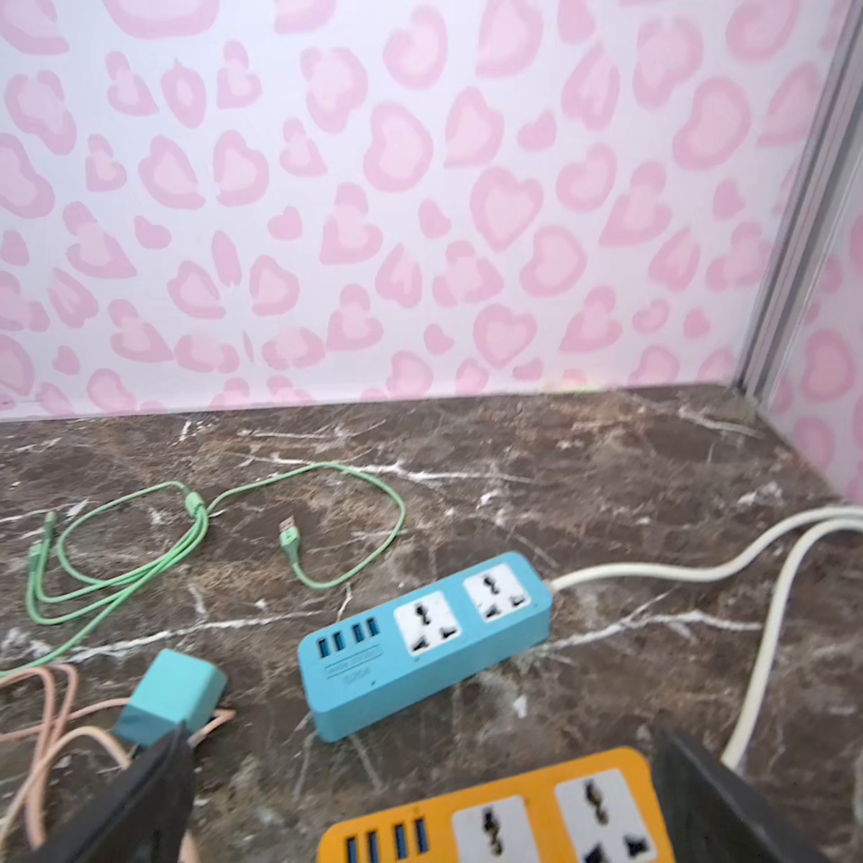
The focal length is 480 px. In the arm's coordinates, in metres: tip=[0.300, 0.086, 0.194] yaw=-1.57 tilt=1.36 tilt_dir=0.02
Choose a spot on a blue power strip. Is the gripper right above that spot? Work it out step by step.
Blue power strip: pixel (423, 642)
Going straight down, the gripper lands: below the image
Error right in the image ≈ -0.016 m
Error up in the image ≈ 0.112 m
Image right, in the arm's axes = (cos(yaw), sin(yaw)) = (cos(-1.57), sin(-1.57)) = (0.001, -1.000)
Image up, in the arm's axes = (-sin(yaw), cos(yaw)) = (1.000, 0.001)
Move = error right × image right + error up × image up = -0.016 × (0.001, -1.000) + 0.112 × (1.000, 0.001) = (0.112, 0.016) m
Goal = tip + move = (0.300, 0.086) + (0.112, 0.016) = (0.412, 0.102) m
Distance to move = √(0.112² + 0.016²) = 0.113 m
Lined up (within 0.02 m)? 0.113 ≥ 0.02, so no
